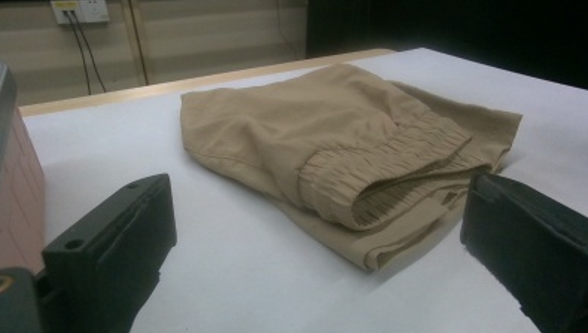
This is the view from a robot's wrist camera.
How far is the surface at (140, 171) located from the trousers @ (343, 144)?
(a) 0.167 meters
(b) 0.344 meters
a
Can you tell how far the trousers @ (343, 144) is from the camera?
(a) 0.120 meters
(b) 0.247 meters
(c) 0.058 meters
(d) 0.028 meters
b
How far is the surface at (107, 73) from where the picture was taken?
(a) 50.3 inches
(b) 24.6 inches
a
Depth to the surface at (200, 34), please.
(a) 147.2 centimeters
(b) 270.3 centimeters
a
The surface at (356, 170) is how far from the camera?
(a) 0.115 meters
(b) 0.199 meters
b
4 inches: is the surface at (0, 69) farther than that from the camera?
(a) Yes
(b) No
a
